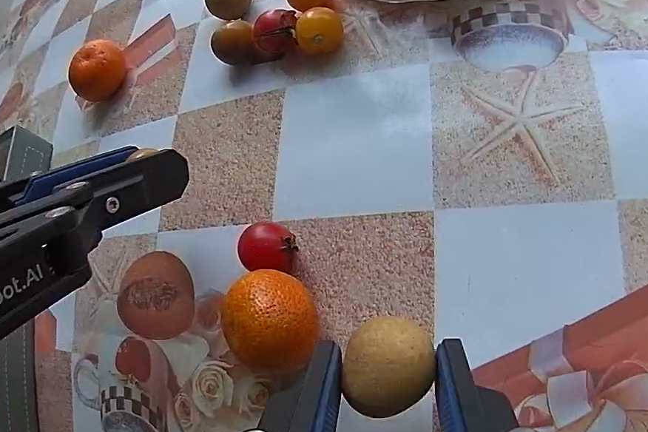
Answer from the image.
> Suppose the picture is mirrored top-to-bottom. Is the red tomato seen at (267, 245) then to the left or right of the tan round fruit seen at (390, 368)?
left
> Which fits the blank to make this true, closer to or farther from: 'the red tomato seen at (267, 245) is ___ the camera than the tan round fruit seen at (390, 368)'?
farther from
> If a plate must go to the right of both the red tomato seen at (267, 245) and the tan round fruit seen at (390, 368) in the image, which one must it go beside, the red tomato seen at (267, 245) or the tan round fruit seen at (390, 368)?
the tan round fruit
